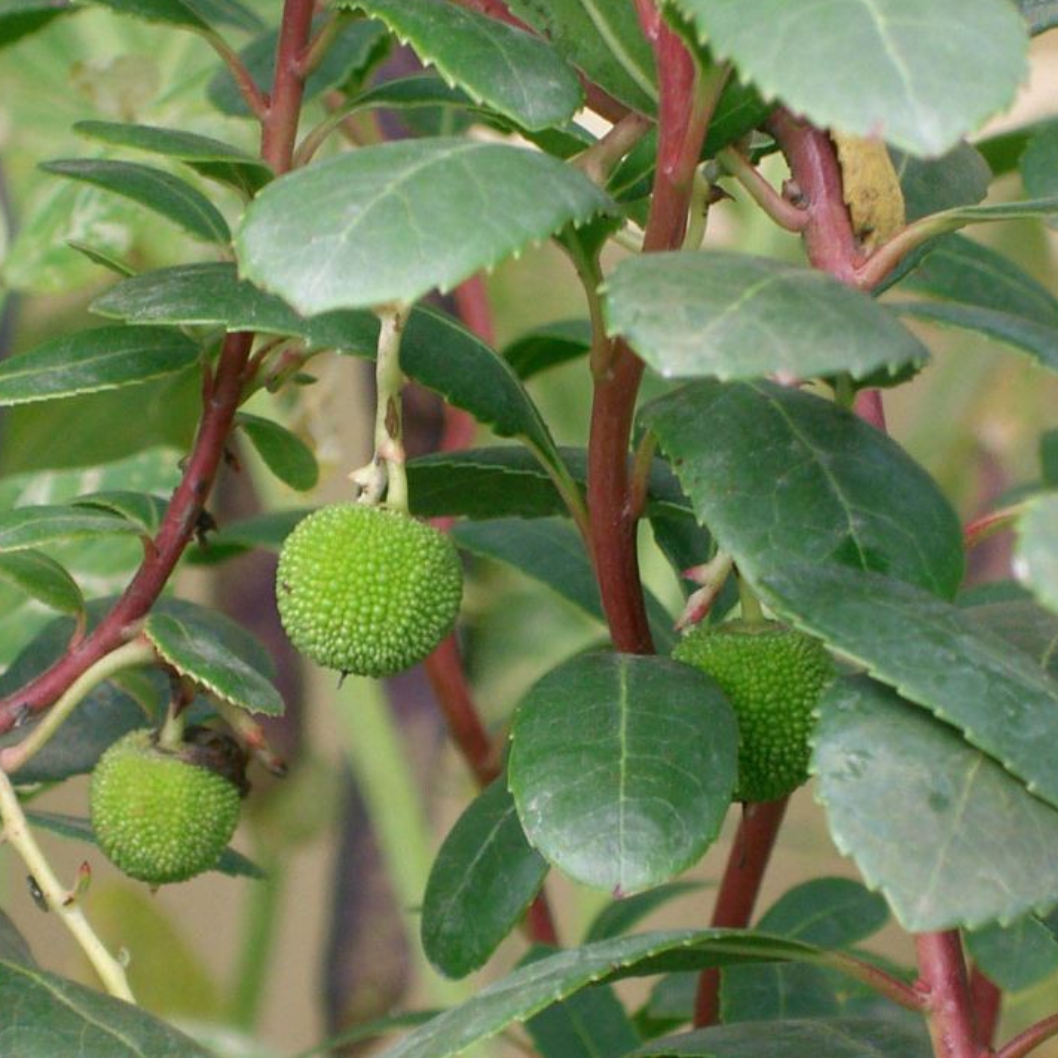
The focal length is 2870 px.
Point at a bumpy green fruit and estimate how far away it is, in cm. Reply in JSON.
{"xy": [366, 589], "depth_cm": 27.6}
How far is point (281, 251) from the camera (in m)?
0.232
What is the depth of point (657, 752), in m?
0.262
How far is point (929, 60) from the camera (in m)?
0.218
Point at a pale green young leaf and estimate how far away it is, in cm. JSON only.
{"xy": [858, 37], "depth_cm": 22.0}
